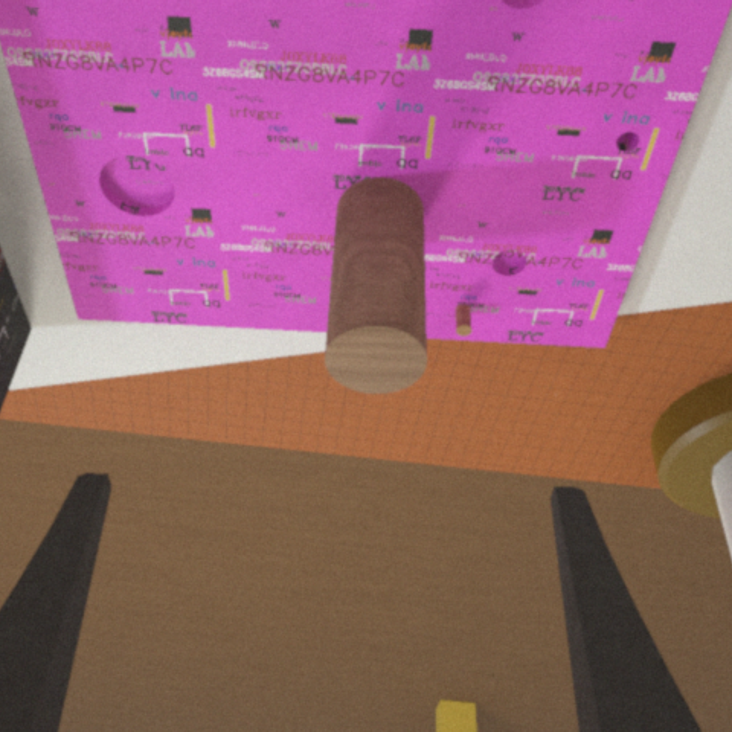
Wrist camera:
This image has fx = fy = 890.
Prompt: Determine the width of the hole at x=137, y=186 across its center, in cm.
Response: roughly 2.5 centimeters

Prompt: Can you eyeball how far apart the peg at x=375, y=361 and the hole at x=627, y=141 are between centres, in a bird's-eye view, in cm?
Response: roughly 8.2 centimeters

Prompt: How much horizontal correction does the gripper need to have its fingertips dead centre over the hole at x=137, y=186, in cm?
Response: roughly 9.4 centimeters

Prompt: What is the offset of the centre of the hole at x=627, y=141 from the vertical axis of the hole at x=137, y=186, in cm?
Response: roughly 15.9 centimeters

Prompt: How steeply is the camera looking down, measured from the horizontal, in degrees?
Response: roughly 41°

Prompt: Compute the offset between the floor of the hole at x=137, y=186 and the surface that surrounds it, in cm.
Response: roughly 0.5 centimeters

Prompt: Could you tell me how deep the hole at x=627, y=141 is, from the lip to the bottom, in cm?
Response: roughly 0.9 centimeters

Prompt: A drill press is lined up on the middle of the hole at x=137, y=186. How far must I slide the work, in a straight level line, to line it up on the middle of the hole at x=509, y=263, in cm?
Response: roughly 13.1 centimeters

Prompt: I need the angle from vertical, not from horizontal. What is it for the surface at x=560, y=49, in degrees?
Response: roughly 90°

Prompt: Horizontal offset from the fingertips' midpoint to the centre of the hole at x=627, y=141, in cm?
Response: roughly 9.1 centimeters

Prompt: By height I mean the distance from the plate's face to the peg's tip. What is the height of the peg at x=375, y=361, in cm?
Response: roughly 6.7 centimeters

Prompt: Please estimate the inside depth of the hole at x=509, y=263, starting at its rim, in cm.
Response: roughly 0.4 centimeters

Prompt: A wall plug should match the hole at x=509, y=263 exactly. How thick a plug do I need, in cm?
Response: roughly 1.2 centimeters

